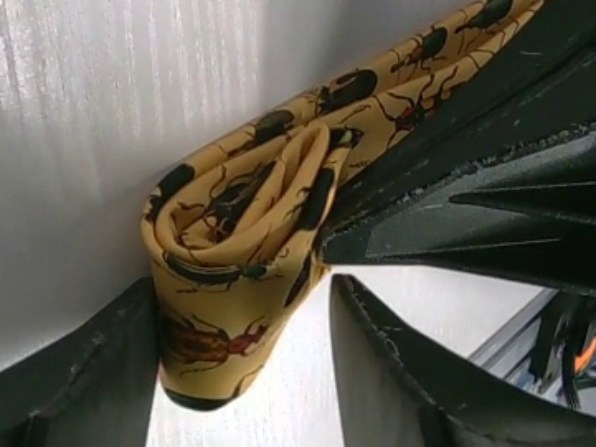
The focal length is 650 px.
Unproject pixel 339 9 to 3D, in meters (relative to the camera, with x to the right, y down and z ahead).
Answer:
(0.010, -0.053, 0.158)

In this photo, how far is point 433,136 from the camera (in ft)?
0.478

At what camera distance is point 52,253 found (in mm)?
116

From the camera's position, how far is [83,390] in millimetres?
79

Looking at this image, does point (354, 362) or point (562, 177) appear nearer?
point (354, 362)

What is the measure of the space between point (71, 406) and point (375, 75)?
121 mm

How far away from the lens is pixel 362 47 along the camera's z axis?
0.560 feet

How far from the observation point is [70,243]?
0.389ft

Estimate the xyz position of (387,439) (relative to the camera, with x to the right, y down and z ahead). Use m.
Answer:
(0.011, 0.029, 0.084)

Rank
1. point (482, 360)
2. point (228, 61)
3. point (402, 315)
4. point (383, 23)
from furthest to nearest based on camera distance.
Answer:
point (482, 360) → point (402, 315) → point (383, 23) → point (228, 61)

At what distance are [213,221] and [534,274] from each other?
8.2 centimetres

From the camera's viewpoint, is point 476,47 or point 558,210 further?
point 476,47

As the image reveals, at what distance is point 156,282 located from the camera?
0.133 meters

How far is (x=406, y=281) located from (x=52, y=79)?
0.557 ft

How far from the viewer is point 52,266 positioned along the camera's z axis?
0.117m

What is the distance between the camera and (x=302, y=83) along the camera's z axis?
15.7cm

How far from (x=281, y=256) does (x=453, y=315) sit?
0.599 ft

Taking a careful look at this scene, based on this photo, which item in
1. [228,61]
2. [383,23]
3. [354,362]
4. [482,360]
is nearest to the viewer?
[354,362]

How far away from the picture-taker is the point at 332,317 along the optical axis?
136mm

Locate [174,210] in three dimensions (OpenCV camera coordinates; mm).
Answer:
(-27, -3, 131)

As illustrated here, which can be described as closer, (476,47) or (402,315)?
(476,47)

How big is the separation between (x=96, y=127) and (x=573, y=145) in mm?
97

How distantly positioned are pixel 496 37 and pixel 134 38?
123mm
